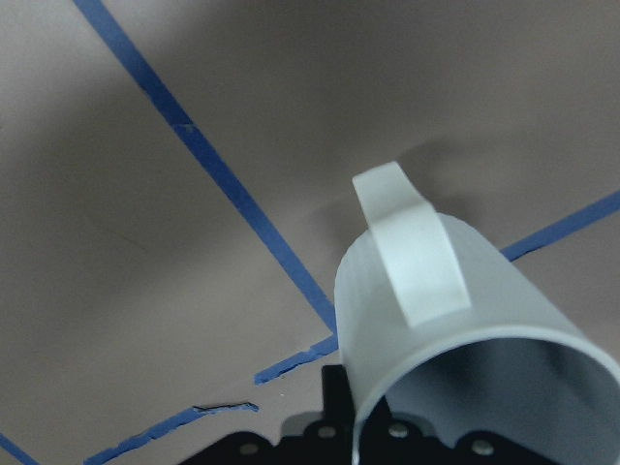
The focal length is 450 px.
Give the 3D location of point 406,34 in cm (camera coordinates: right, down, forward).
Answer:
(3.7, -7.8, 17.8)

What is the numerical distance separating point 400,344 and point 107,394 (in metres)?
0.216

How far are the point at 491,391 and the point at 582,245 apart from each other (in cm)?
8.6

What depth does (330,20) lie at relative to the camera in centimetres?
17.7

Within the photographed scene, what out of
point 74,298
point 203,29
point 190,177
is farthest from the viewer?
point 74,298

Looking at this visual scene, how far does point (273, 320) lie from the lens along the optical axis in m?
0.240

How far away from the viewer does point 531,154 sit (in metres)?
0.196

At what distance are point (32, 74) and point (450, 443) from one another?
9.05 inches

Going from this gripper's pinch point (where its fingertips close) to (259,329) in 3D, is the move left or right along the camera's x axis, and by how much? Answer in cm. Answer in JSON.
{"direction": "left", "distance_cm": 4.2}

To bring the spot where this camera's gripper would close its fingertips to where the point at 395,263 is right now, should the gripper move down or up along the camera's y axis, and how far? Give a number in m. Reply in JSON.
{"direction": "up", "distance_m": 0.050}

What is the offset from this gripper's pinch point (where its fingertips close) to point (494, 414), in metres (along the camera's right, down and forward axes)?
(0.060, 0.014, 0.017)

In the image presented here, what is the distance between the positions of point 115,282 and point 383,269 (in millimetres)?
149

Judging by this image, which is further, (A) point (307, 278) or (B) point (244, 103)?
(A) point (307, 278)

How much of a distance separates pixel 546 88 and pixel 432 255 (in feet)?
0.352

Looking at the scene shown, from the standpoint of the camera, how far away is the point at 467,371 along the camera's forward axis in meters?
0.198

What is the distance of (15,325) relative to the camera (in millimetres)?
249

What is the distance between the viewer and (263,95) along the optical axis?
0.190 meters

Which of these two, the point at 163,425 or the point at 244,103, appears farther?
the point at 163,425

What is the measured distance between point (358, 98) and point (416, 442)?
0.134m

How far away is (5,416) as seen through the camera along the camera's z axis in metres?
0.280

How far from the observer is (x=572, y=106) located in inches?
7.34

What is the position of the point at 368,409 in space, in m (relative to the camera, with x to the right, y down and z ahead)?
(0.015, 0.050, 0.125)

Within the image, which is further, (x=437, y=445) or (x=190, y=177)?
(x=190, y=177)

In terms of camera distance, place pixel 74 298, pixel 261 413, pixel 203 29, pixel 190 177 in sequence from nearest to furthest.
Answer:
pixel 203 29 < pixel 190 177 < pixel 74 298 < pixel 261 413

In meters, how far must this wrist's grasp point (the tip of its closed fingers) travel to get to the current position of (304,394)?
0.109

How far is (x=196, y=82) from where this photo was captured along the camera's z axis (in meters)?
0.189

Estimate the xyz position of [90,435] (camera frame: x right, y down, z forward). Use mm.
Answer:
(-142, 130, 284)
